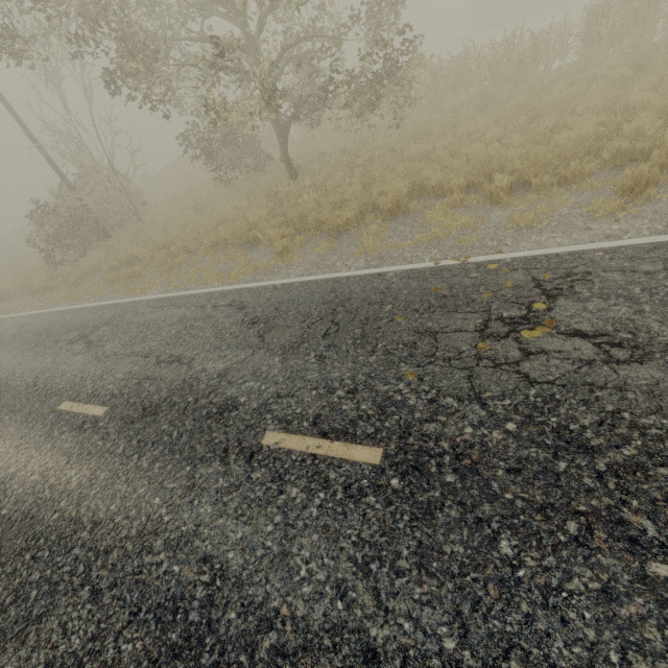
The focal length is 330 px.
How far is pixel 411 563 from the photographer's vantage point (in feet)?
8.63

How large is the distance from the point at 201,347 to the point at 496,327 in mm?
4931

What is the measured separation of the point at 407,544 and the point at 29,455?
6344mm

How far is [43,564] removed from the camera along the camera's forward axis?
389 cm

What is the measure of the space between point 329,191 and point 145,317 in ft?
21.1

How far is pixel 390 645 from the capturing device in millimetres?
2328

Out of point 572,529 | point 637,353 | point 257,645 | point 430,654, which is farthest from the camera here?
point 637,353

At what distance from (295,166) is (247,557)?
47.3ft

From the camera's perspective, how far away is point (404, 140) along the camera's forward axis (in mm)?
11953

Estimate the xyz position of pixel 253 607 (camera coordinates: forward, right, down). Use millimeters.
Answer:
(2795, -677, 2293)

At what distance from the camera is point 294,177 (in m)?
13.1

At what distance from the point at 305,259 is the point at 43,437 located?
609 cm

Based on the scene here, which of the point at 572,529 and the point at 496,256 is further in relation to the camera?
the point at 496,256

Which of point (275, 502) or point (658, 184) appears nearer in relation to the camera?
point (275, 502)

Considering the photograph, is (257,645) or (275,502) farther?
(275,502)

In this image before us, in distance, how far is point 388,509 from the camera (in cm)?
297

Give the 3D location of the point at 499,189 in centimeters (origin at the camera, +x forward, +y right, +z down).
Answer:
(660, 327, -286)

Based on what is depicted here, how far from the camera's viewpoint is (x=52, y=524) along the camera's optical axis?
4.28m

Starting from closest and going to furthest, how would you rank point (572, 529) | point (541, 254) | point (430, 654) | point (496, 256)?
point (430, 654), point (572, 529), point (541, 254), point (496, 256)

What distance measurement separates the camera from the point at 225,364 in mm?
5500

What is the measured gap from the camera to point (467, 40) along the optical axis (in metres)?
31.4

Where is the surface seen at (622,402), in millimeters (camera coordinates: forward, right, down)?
(2949, 2548, 604)
